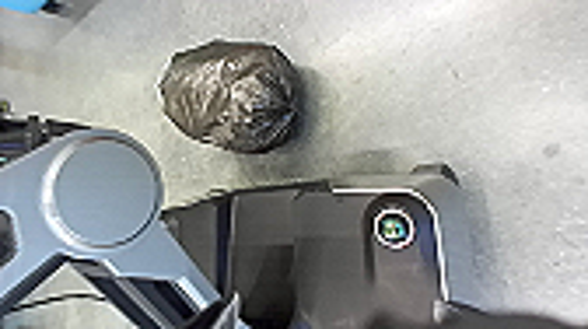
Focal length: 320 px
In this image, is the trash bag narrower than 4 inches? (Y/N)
N
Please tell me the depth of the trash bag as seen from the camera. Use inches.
26.8 inches
